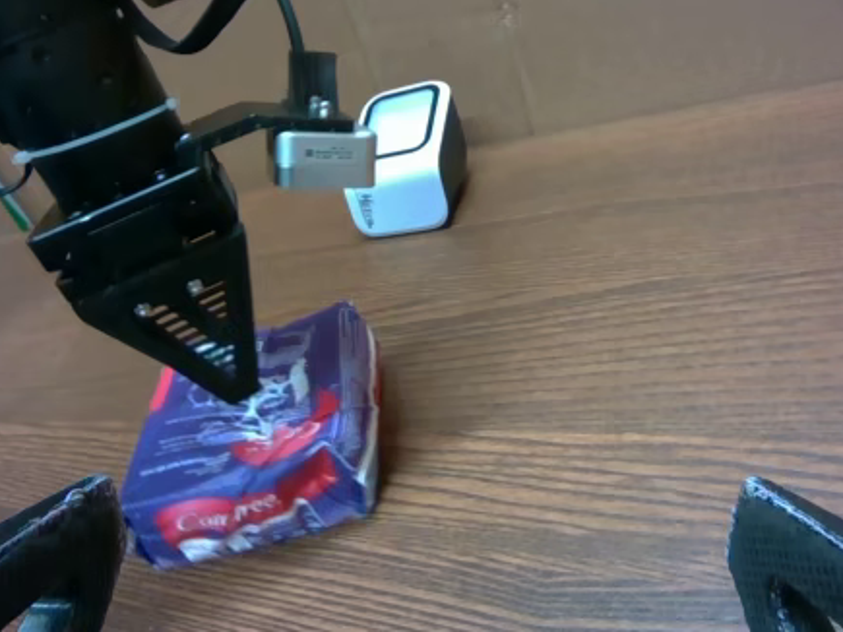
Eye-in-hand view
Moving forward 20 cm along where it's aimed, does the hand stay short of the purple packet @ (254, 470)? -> no
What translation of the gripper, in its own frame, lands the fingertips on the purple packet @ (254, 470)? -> The gripper should go 7.7 cm to the left, 12.4 cm down and 15.0 cm forward.
